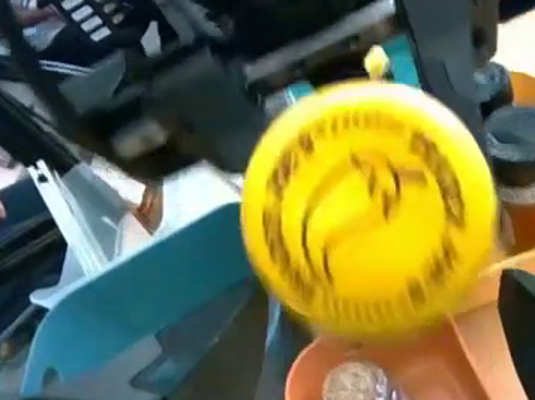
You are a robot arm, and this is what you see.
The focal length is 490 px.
best vertical move in the frame to get away from the orange tray at pixel (427, 361): up
The correct sideways move for the gripper to avoid the orange tray at pixel (427, 361) is to the left.
